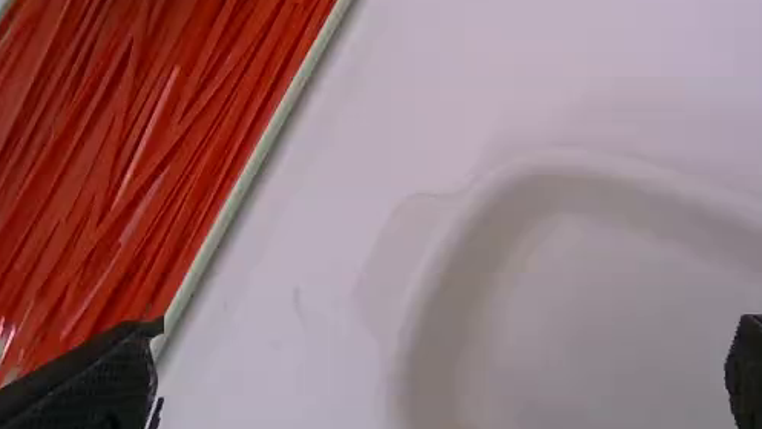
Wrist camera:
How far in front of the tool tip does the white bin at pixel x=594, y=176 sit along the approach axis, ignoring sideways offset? ~5.2 in.
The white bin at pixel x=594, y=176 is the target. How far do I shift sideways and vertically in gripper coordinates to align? Right: 2.3 in / down: 1.8 in.
